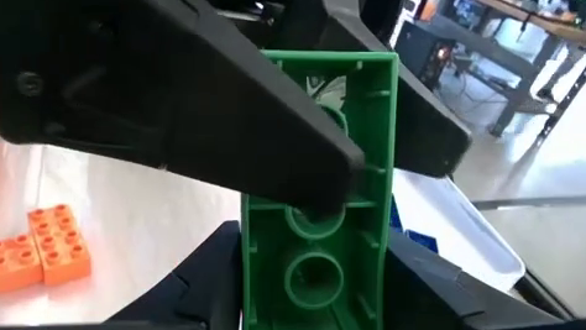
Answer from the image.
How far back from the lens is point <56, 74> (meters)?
Somewhere near 0.084 m.
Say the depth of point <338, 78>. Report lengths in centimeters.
The camera is 9.5 cm from point <338, 78>.
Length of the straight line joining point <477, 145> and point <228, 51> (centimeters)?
It comes to 296.3 cm.
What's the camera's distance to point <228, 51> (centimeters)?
It's about 7.3 cm away.
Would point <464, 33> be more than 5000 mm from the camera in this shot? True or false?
False.
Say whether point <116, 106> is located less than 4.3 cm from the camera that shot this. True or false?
False.
